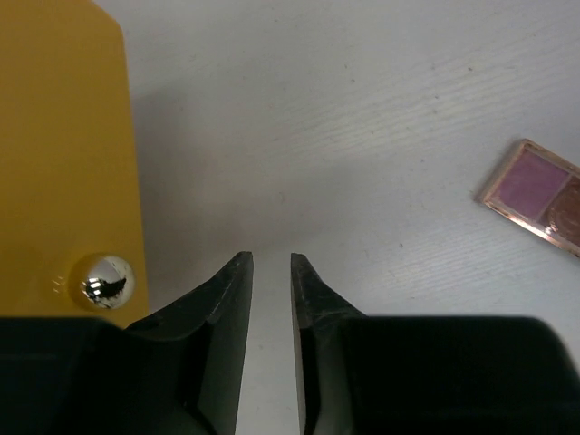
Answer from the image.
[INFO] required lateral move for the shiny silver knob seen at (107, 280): left
